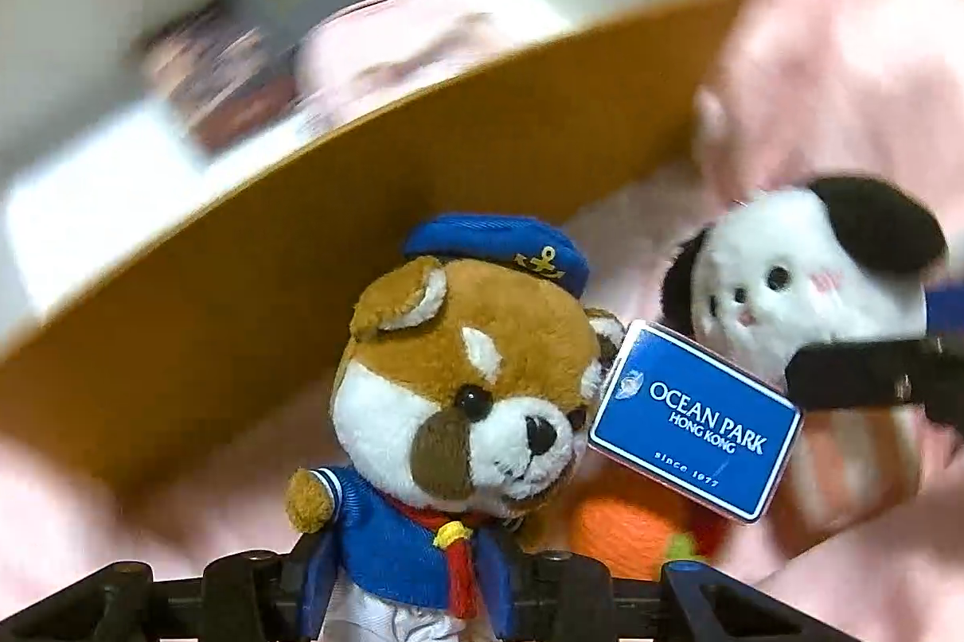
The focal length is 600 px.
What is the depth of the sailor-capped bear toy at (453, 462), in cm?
13.4
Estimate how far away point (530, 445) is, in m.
0.125
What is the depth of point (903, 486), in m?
0.122
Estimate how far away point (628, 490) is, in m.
0.161
